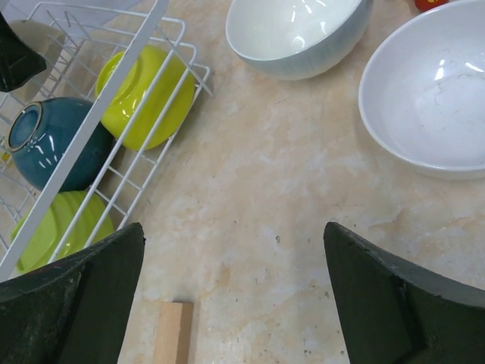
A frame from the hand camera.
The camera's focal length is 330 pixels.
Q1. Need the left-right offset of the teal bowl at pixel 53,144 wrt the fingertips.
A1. Left: 7.5 inches

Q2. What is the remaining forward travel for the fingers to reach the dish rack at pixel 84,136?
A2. 4.2 inches

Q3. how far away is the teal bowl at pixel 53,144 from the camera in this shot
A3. 13.1 inches

